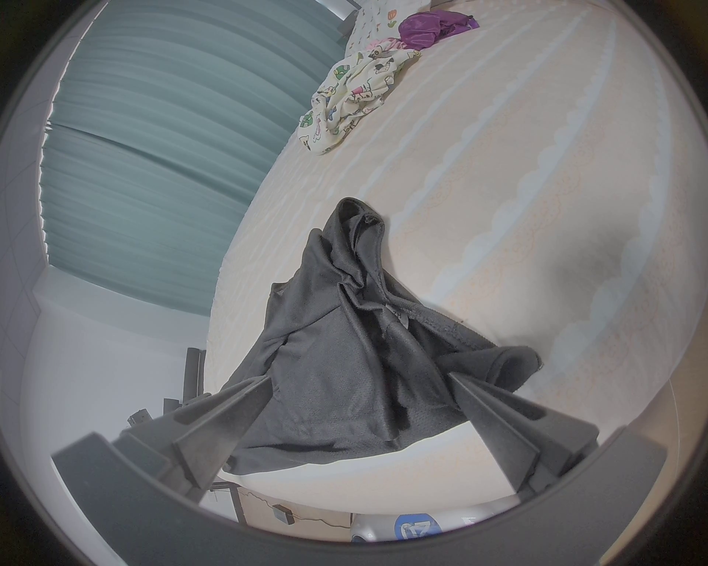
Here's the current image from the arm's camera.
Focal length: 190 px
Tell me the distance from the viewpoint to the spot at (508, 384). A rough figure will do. 3 inches
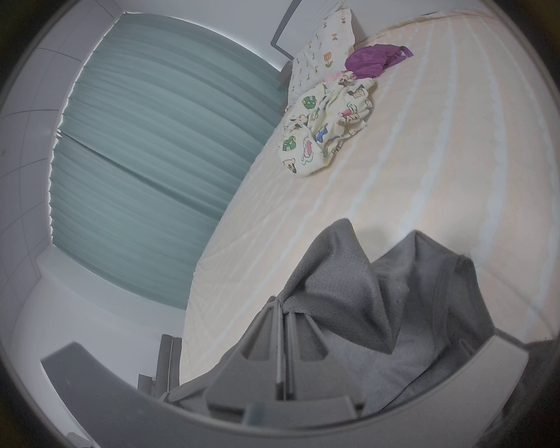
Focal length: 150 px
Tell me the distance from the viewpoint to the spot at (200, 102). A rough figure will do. 41 inches
